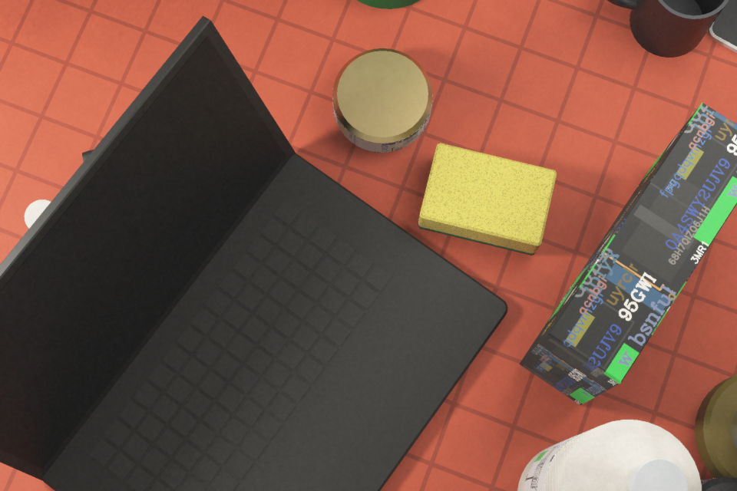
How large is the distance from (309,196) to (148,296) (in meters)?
0.162

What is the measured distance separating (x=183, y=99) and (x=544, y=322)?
0.359 m

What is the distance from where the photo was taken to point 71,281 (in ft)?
2.910

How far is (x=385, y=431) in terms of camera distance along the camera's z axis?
99.8 centimetres

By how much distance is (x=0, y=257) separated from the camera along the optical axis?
104.2cm

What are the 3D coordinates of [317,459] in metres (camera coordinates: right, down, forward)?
(-0.041, 0.173, 0.993)

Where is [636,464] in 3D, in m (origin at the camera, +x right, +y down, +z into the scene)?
(0.157, 0.128, 0.721)

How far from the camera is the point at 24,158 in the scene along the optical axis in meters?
1.061

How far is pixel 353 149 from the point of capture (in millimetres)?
1064

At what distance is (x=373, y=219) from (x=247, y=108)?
0.501 feet

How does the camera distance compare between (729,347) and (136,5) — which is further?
(136,5)

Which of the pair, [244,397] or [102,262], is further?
[244,397]

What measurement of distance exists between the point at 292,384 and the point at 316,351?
34 millimetres

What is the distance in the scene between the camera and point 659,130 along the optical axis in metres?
1.068

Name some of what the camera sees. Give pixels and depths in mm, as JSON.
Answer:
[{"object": "sponge", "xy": [487, 199], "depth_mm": 1013}, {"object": "can", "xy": [382, 100], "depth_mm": 1037}]

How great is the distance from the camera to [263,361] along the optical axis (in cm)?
101.0

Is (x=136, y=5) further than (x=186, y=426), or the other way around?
(x=136, y=5)

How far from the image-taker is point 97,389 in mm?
988
